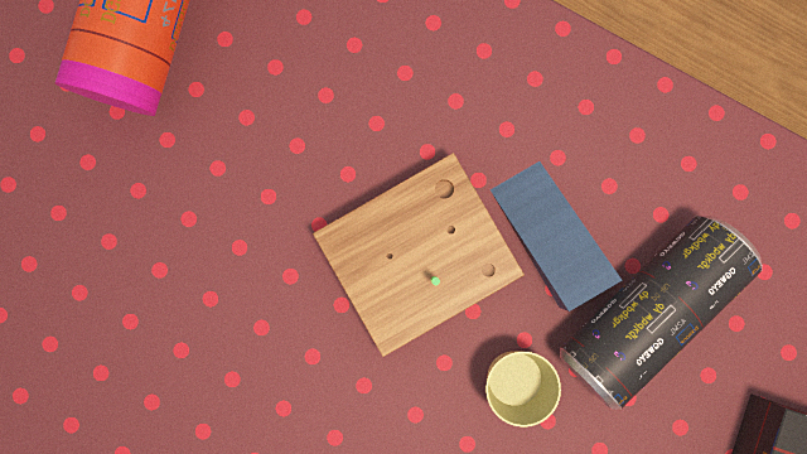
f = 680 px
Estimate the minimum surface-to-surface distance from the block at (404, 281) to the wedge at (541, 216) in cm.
Roughly 1.2 centimeters.

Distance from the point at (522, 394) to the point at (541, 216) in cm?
Roughly 12.3 centimeters.

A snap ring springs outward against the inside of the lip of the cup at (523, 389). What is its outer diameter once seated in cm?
Roughly 4.5 centimeters.

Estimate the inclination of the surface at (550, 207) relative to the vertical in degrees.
Roughly 73 deg.

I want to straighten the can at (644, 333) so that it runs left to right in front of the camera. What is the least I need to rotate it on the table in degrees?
Roughly 44 deg.

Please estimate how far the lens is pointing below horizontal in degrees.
Roughly 88 deg.

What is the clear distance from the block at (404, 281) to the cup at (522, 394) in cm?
Roughly 3.8 centimeters.

